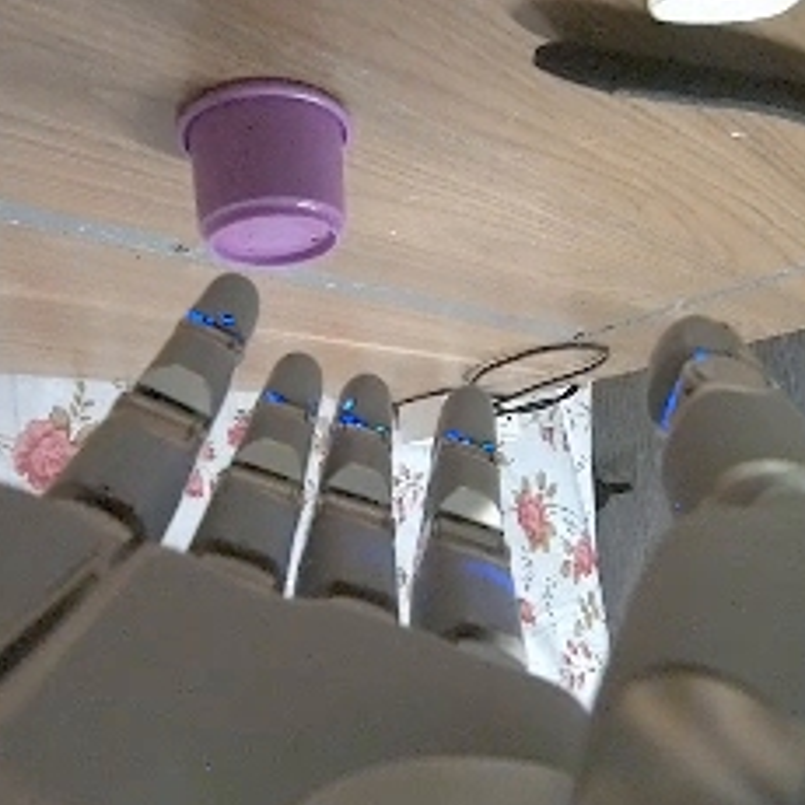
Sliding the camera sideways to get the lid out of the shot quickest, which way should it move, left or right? Right.
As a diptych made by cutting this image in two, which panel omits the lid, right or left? Right.
